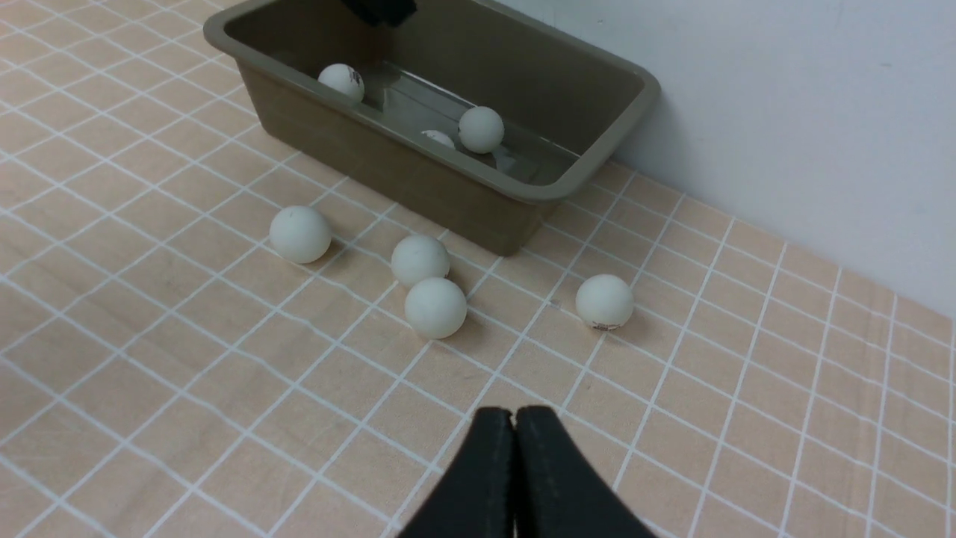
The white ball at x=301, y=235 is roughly 0.04 m across.
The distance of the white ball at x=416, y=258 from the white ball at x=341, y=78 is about 0.22 m.
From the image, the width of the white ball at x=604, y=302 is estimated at 0.04 m.
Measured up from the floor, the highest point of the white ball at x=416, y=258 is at 0.04 m.
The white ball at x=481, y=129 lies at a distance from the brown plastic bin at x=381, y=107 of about 0.11 m.
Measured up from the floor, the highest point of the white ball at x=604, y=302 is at 0.04 m.
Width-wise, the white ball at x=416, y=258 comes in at 0.04 m.
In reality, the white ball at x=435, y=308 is 0.04 m wide.
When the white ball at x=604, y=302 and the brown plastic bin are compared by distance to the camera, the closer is the white ball.
